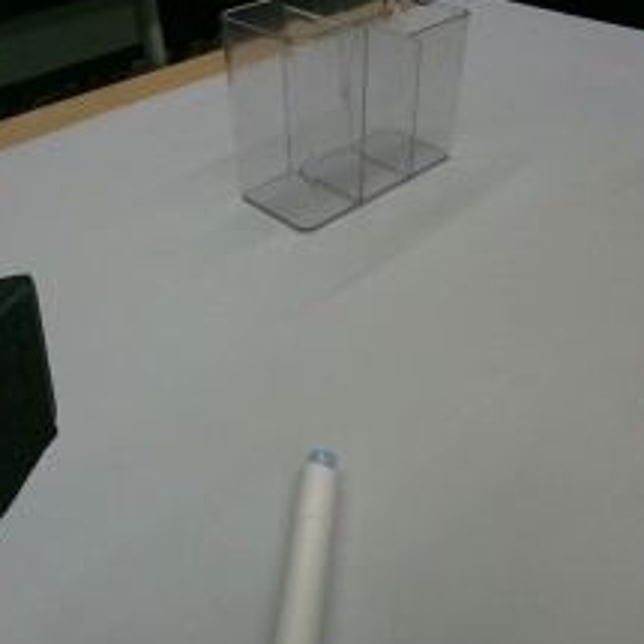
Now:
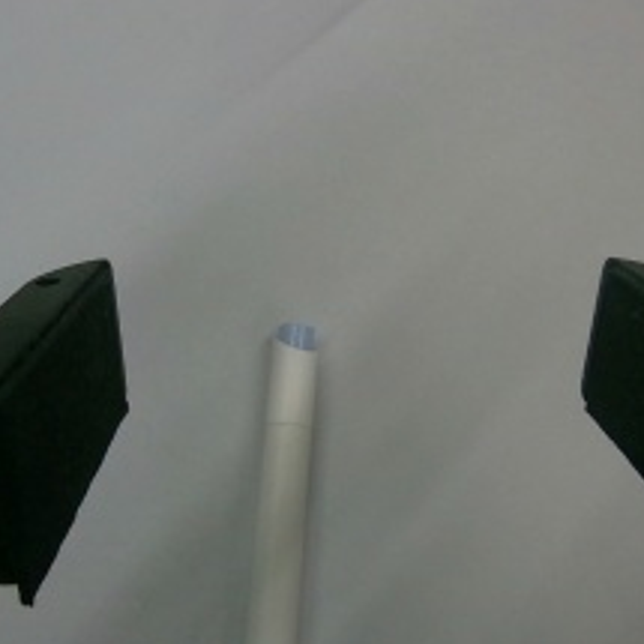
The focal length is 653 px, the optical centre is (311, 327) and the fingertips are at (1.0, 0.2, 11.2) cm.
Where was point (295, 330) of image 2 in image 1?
[321, 453]
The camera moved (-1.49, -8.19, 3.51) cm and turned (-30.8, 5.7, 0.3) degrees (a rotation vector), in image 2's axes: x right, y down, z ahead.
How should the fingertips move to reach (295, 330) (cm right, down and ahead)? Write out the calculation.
Same point in image 1: (321, 453)
Lens distortion: small
Corrected for the turn = (321, 453) rotated by (30.8, -5.7, -0.3) degrees = (253, 91)
Shift in y = 91 - 330 = -239 px
Pixels from centre = 91 - 327 = -236 px
Depth = (focal length * move down - pixels from centre * move ahead) / shift = (653 * (-8.19) - (-236) * 3.51) / (-239) = (-5348.07 - (-828.36)) / (-239) = -4519.71 / (-239) = 18.9 cm
Right of the camera = (x - centre x) * depth / focal length = (295 - 311) * 18.9 / 653 = -0.5 cm
Down from the camera = (y - centre y) * depth / focal length = (330 - 327) * 18.9 / 653 = 0.1 cm
From the fingertips = (right, down, depth) - fingertips = (-0.5, 0.1, 18.9) - (1.0, 0.2, 11.2) = (-1.5, -0.1, 7.7) cm
Between the fingers? no
